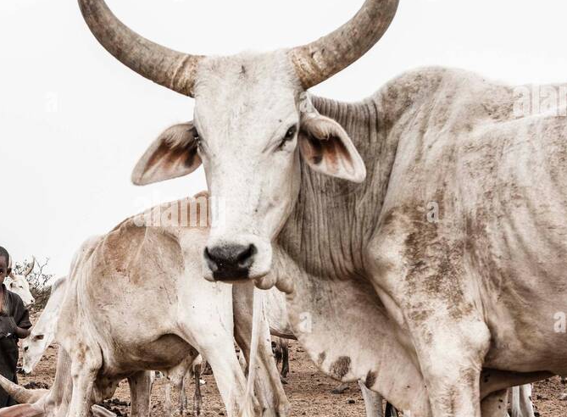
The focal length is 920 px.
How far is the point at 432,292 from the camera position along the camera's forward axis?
3.84 metres

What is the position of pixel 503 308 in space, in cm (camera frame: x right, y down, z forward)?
(88, 40, 381)

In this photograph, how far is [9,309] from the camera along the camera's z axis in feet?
29.3

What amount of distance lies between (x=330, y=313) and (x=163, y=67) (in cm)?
141

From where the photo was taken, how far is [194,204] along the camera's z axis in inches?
251

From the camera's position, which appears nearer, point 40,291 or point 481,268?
point 481,268

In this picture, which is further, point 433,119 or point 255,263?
point 433,119

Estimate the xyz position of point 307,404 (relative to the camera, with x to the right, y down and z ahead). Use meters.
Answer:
(0.34, 2.81, 13.25)

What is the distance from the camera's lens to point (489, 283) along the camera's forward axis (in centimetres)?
381

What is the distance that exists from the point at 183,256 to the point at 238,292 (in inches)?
17.7

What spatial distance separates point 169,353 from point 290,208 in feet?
9.04

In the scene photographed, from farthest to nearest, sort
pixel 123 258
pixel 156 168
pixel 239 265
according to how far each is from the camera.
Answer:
pixel 123 258, pixel 156 168, pixel 239 265

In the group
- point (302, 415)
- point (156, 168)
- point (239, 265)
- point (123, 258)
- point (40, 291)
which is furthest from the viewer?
point (40, 291)

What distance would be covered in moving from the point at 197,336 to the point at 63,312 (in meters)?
1.59

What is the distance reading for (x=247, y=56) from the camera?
405cm

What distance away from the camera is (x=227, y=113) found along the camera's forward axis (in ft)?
12.6

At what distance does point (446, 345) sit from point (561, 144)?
90 cm

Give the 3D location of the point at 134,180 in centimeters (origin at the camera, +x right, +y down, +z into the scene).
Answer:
(-68, -13, 416)

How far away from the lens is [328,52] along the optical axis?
400 cm

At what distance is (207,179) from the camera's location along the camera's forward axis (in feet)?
12.9

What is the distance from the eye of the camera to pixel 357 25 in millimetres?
3963

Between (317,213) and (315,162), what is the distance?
42cm

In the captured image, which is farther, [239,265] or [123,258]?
[123,258]
